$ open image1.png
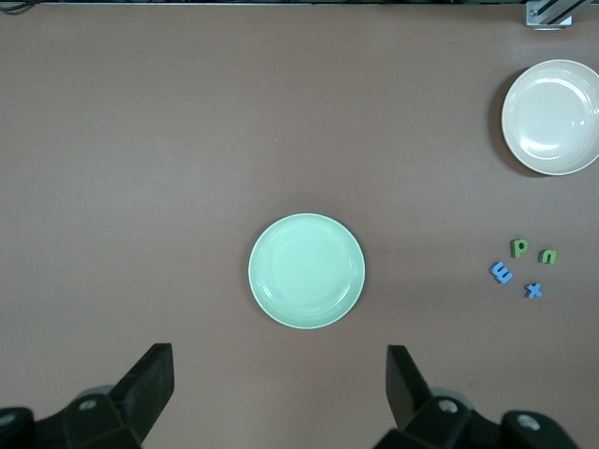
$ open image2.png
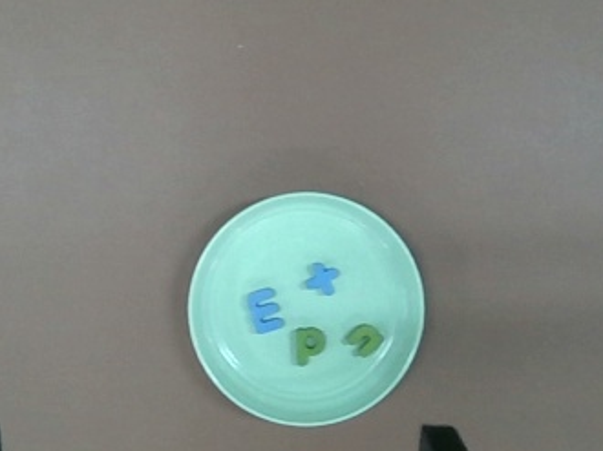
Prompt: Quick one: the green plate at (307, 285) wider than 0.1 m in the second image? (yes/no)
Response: yes

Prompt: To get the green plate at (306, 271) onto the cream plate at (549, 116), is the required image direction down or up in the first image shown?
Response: up

